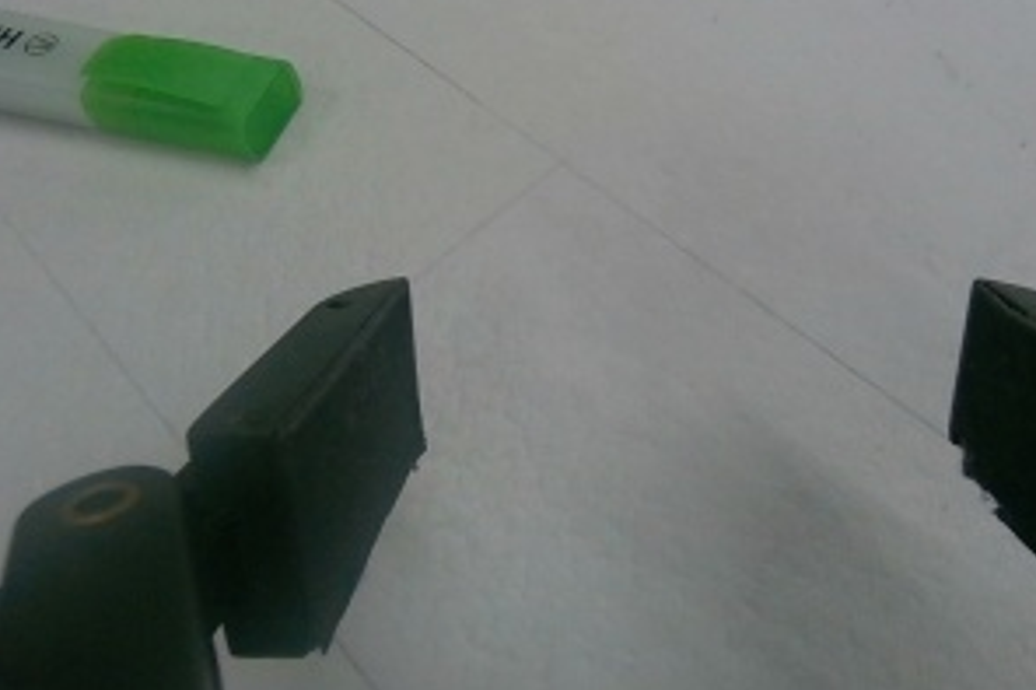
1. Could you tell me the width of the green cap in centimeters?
2.2
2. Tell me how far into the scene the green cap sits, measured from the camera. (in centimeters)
16.1
